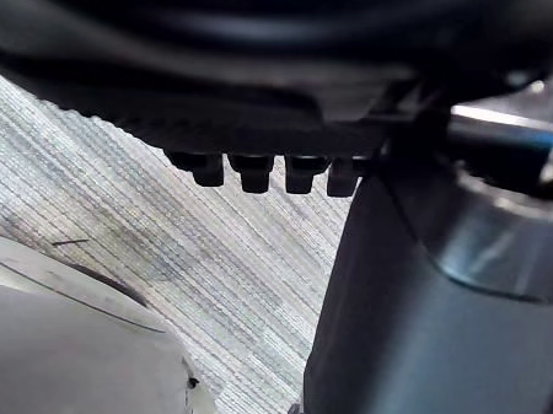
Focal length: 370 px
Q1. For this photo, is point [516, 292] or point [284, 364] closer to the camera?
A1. point [516, 292]

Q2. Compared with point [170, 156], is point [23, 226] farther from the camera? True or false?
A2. true

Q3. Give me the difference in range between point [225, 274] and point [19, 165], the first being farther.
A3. 6.9 cm

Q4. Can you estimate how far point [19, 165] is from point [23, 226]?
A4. 6.0 cm

